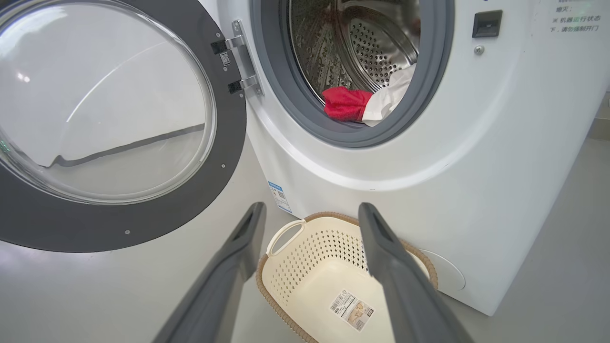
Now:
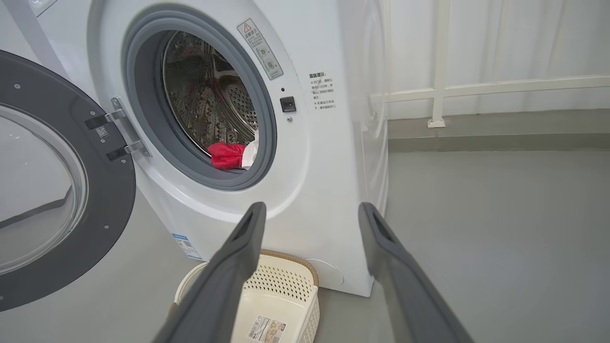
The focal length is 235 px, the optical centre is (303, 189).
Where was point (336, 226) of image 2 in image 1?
[491, 223]
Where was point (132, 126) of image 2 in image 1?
[249, 57]
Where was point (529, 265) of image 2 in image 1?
out of view
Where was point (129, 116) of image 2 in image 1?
[248, 45]
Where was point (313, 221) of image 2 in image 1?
[455, 207]
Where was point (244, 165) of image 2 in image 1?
[365, 118]
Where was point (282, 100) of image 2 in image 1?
[478, 16]
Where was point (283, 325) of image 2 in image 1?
[370, 310]
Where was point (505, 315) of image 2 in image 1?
out of view
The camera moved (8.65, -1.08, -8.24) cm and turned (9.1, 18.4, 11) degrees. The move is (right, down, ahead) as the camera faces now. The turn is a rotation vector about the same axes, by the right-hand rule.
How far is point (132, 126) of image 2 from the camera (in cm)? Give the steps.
Same point in image 1: (249, 57)
Lens distortion: small
Without the rotation = (249, 57) rotated by (-9.1, -18.4, -11) degrees = (144, 108)
Shift in y = 108 - 126 = -18 px
Pixels from centre = 108 - 189 = -81 px
Depth = (focal length * move down - pixels from centre * move ahead) / shift = (235 * (-1.08) - (-81) * (-8.24)) / (-18) = (-253.8 - 667.44) / (-18) = -921.24 / (-18) = 51.2 cm
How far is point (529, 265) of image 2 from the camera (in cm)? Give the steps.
Same point in image 1: out of view, so can't triangulate
Depth: about 53.6 cm
